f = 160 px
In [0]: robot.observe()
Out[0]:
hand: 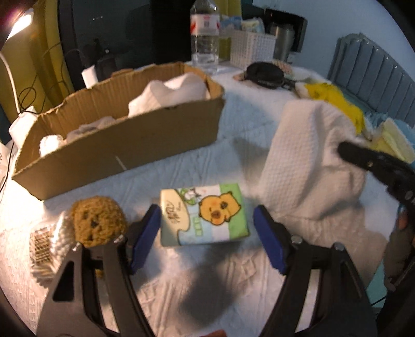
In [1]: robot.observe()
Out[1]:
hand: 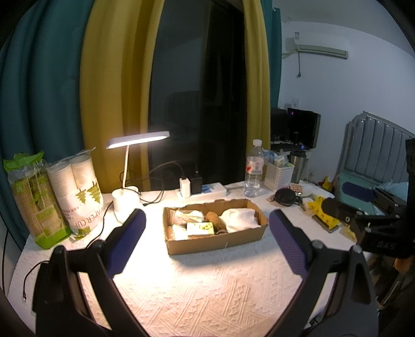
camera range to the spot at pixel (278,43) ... 49.5 inches.
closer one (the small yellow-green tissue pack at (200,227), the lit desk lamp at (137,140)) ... The lit desk lamp.
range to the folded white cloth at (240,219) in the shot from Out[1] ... 14.8 inches.
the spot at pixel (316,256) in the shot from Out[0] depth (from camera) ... 2.4 inches.
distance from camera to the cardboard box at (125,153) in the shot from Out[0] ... 5.5 inches.
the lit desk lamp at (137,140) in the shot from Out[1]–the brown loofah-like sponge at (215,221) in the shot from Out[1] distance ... 10.6 inches.
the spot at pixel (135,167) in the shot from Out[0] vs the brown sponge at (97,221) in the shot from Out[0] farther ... The spot at pixel (135,167) in the shot from Out[0].
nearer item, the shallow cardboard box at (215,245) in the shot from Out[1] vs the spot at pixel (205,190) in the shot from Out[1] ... The shallow cardboard box at (215,245) in the shot from Out[1].
